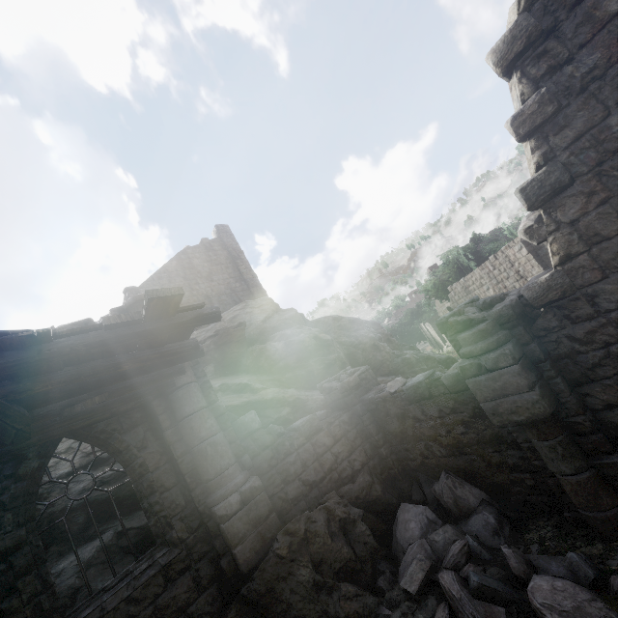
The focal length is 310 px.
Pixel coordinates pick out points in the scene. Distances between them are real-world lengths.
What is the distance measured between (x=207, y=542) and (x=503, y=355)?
6.57 meters

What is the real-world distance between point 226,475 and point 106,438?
248cm

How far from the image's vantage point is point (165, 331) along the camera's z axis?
381 centimetres

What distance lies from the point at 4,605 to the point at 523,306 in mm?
9687

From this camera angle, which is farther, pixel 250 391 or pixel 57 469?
pixel 250 391

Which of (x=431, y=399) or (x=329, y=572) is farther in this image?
(x=431, y=399)

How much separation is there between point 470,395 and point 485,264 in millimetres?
15658

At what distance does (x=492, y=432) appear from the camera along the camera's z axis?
21.3 feet

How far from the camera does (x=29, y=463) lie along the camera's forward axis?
17.9 ft

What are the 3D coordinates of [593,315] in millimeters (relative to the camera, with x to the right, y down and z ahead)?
(4407, 97, 4789)

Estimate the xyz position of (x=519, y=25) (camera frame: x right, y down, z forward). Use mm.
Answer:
(3041, -4084, 4453)

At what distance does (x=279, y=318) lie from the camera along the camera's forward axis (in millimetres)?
18250

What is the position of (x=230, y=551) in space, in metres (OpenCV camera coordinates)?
(-1.51, 4.65, 5.92)

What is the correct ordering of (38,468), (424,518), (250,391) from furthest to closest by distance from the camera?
1. (250,391)
2. (424,518)
3. (38,468)

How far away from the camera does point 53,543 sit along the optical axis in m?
6.75

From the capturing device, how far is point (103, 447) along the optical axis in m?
6.24

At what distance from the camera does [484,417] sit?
6543mm

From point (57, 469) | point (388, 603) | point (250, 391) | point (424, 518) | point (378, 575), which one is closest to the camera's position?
point (388, 603)

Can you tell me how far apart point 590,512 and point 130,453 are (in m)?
8.24

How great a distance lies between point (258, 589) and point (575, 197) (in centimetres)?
823

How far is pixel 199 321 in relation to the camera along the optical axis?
160 inches

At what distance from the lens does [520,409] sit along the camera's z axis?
16.9 feet

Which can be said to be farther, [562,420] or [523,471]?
[523,471]
